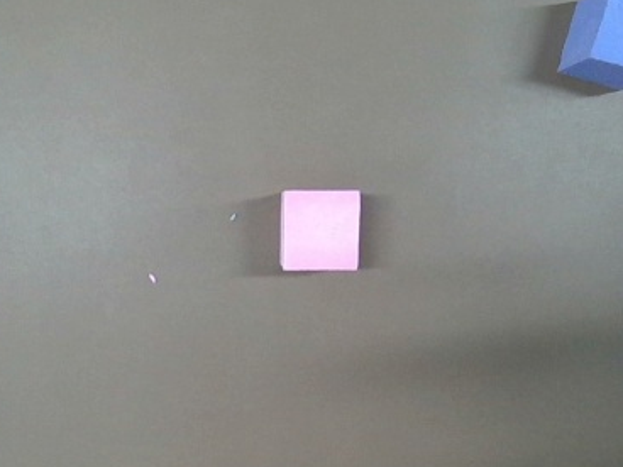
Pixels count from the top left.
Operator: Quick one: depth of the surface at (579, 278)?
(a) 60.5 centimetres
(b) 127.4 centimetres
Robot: (a)
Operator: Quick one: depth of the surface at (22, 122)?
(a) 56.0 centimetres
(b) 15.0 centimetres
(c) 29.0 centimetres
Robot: (a)
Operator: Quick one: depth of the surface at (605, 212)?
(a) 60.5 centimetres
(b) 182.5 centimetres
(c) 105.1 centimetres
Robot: (a)
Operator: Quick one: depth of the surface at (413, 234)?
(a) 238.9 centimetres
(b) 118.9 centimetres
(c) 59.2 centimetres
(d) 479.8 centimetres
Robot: (c)
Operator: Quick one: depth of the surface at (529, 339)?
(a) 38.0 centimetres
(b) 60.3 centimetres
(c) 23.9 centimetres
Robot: (b)
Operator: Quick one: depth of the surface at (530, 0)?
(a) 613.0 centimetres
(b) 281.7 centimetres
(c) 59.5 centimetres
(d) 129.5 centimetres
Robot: (c)
